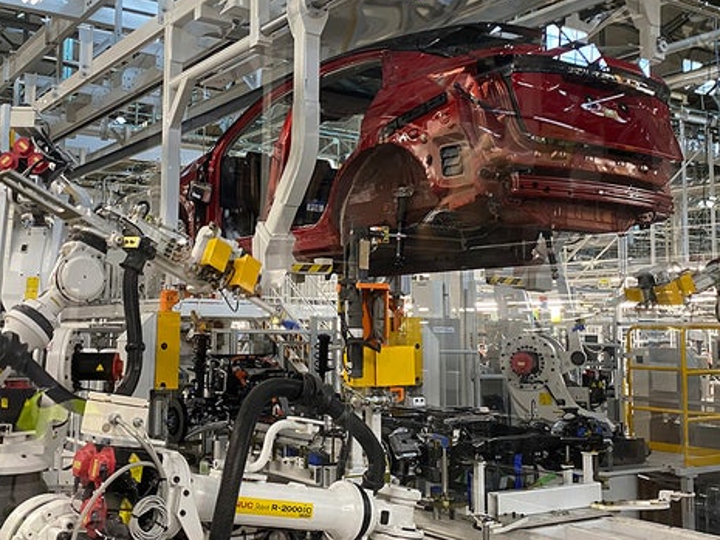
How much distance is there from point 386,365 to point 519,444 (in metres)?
1.49

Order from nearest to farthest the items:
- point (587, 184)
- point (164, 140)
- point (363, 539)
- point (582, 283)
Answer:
point (363, 539) < point (587, 184) < point (164, 140) < point (582, 283)

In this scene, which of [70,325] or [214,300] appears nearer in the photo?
[70,325]

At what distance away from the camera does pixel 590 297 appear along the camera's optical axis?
285 inches

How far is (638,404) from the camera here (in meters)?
8.34

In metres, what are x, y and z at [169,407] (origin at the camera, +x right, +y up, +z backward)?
(-1.23, -0.89, -5.24)

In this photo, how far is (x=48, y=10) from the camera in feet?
20.2

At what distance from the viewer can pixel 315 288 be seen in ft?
19.7

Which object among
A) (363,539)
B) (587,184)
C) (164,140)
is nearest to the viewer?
(363,539)

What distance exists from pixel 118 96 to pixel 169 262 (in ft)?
10.6

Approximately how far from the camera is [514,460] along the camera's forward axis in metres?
4.96

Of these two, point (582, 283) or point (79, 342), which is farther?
point (582, 283)

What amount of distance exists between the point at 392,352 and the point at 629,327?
4511 millimetres

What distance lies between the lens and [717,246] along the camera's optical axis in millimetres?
5280

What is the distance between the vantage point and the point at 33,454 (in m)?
4.09

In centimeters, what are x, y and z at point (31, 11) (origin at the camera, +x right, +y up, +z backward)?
(-251, 198, -617)

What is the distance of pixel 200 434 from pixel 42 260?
5.37ft

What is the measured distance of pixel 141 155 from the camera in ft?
24.3

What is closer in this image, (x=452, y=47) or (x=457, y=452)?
(x=452, y=47)

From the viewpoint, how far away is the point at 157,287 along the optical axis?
5.08 meters

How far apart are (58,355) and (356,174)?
1.92 metres

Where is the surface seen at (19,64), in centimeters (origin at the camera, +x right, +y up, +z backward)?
(-318, 192, -752)

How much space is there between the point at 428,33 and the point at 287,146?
0.94 meters
